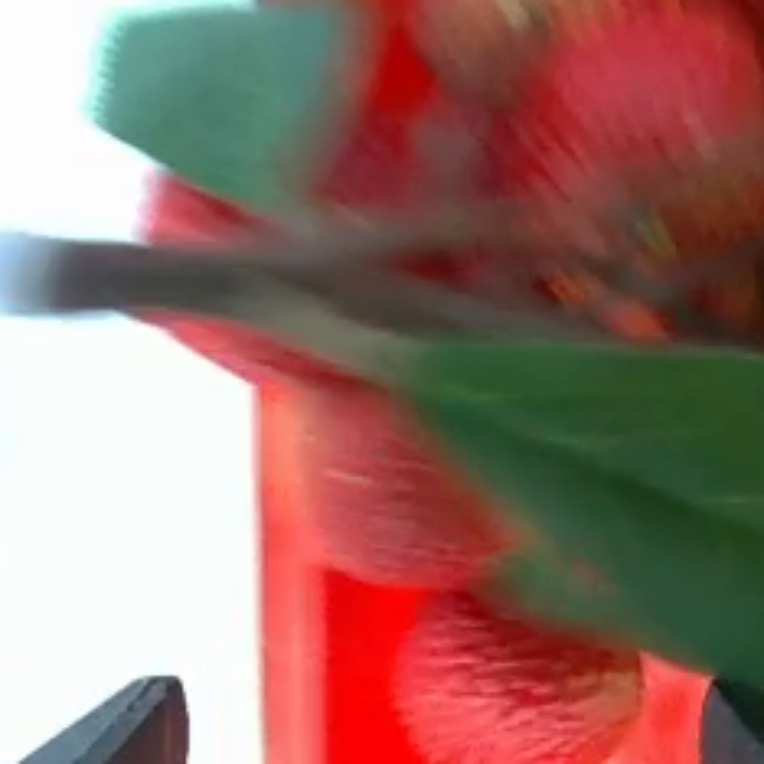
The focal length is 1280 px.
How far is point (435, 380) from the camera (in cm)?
12.2
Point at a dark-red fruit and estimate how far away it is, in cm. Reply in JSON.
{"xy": [510, 706], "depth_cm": 18.4}
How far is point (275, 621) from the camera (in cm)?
21.2
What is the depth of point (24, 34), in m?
0.279
